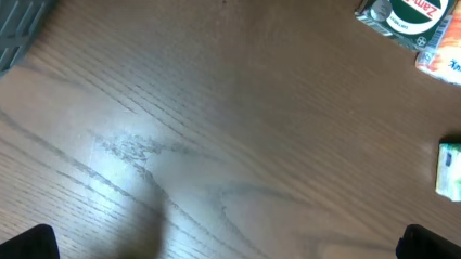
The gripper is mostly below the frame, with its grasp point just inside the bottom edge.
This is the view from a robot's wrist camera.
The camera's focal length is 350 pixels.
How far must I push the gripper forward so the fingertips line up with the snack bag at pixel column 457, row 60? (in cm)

21.7

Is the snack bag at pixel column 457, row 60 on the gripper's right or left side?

right

